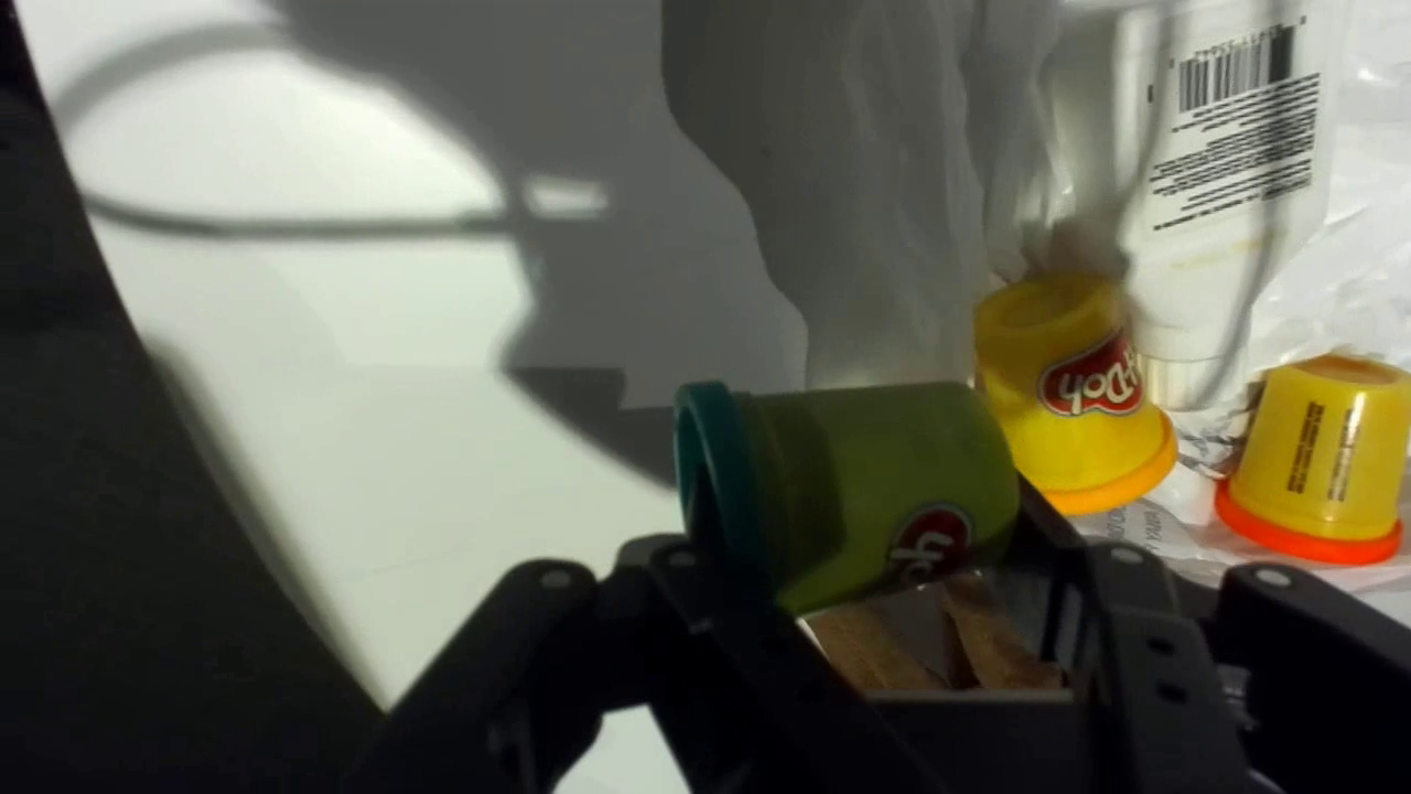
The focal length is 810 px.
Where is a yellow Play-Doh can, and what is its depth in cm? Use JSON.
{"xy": [1058, 408], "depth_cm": 21.8}
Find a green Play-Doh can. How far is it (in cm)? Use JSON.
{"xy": [883, 468], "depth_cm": 13.5}
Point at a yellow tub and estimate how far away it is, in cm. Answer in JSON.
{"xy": [1316, 463], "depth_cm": 24.1}
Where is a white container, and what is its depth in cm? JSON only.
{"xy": [1234, 210], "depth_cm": 20.2}
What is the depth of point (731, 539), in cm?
12.7
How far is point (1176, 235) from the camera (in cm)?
20.3
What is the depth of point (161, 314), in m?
0.210
